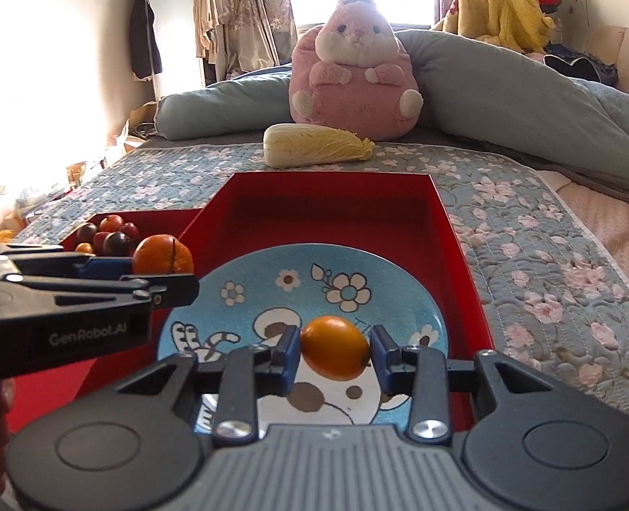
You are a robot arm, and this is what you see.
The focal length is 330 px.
Depth-wise, how much farther is point (x=562, y=111) than point (x=144, y=272) in inches?
approximately 13.5 inches
Depth-wise, how much farther is point (x=78, y=164) than point (x=330, y=126) in inches?
approximately 25.3 inches
Depth-wise, how much farther is point (x=120, y=138) than point (x=61, y=167) in inches?
approximately 21.1 inches
Please tell me the depth of point (x=396, y=149) as seen from the camera. Answer in inches.
approximately 25.7 inches
